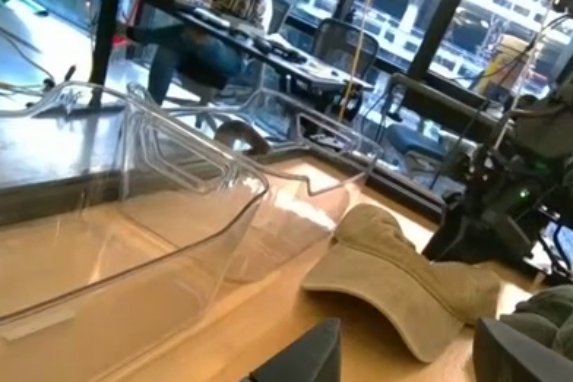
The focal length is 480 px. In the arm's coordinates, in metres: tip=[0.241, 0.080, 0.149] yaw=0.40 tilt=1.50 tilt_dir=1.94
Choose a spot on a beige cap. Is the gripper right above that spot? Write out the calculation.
Beige cap: at (408, 287)
Spot straight below the gripper: below the image
Gap right in the image ≈ 0.091 m
Gap up in the image ≈ 0.281 m
Image right, in the arm's axes = (cos(yaw), sin(yaw)) = (cos(0.40), sin(0.40)) = (0.921, 0.389)
Image up, in the arm's axes = (-sin(yaw), cos(yaw)) = (-0.389, 0.921)
Move = gap right · image right + gap up · image up = 0.091 · (0.921, 0.389) + 0.281 · (-0.389, 0.921) = (-0.025, 0.294) m
Goal = tip + move = (0.241, 0.080) + (-0.025, 0.294) = (0.216, 0.374) m
Length of the move = √((-0.025)² + 0.294²) = 0.295 m
Lined up (within 0.02 m)? 0.295 ≥ 0.02, so no
